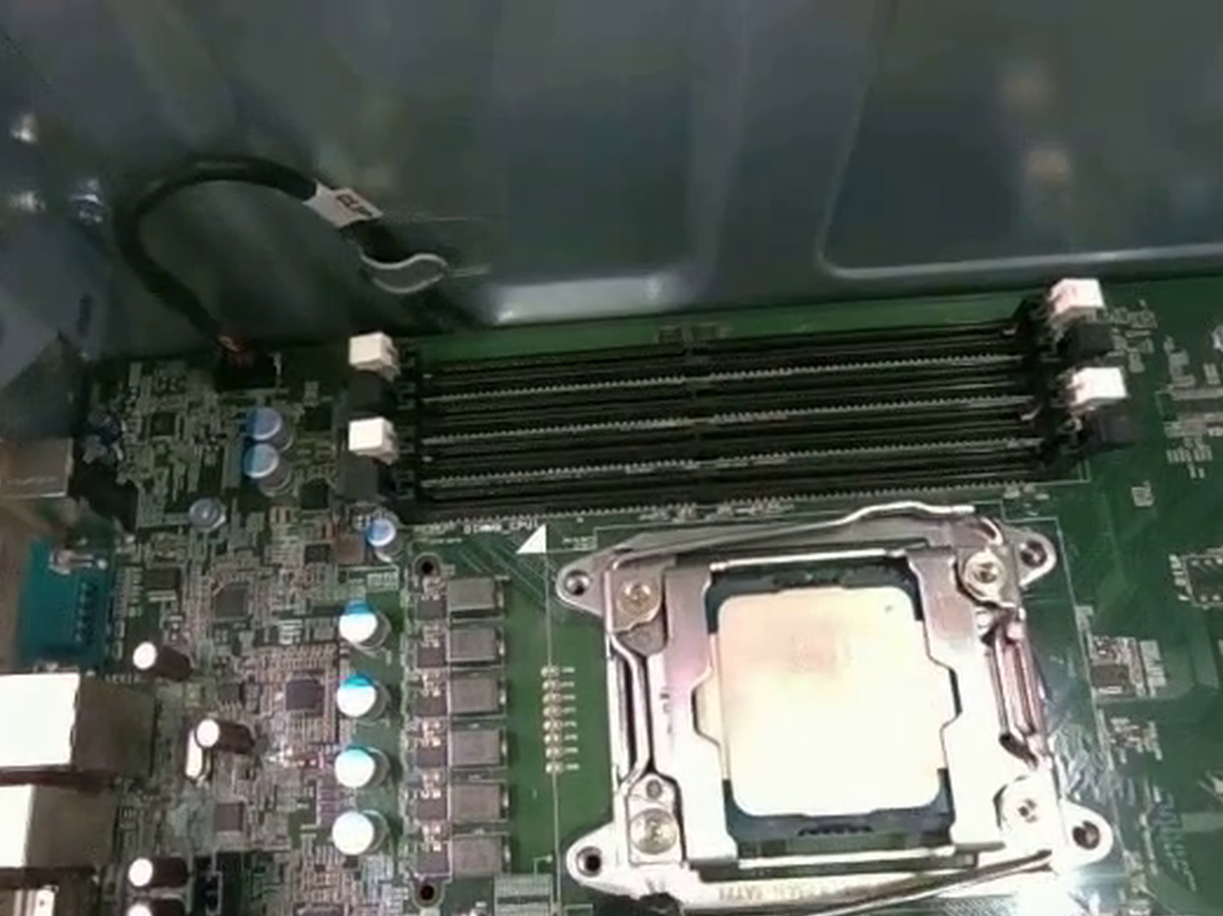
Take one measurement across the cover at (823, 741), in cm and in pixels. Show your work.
Physical size ≈ 7.3 cm
Edges: (797, 525), (843, 894)
Size in pixels = √((843 - 797)² + (894 - 525)²) = 372 px
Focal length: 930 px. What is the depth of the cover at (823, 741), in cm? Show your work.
Depth = focal length · physical size / size in pixels = 930 · 7.3 / 372 = 18.2 cm
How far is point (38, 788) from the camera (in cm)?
16.3
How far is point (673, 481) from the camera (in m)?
0.196
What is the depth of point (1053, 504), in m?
0.193
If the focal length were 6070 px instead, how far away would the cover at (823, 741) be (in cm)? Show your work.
Depth = focal length · physical size / size in pixels = 6070 · 7.3 / 372 = 119.1 cm
